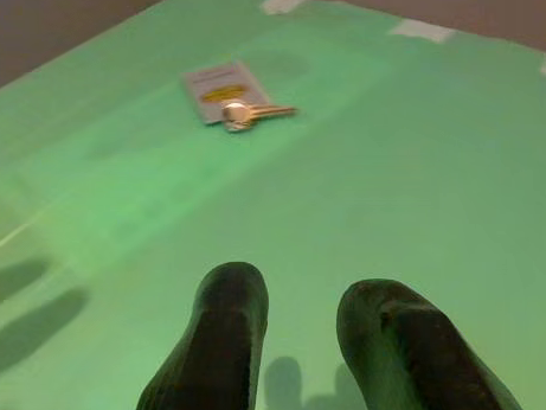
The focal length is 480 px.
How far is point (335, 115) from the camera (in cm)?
33.9
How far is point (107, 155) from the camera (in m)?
0.32
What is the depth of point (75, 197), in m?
0.30
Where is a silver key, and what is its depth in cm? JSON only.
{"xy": [241, 115], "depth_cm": 33.8}
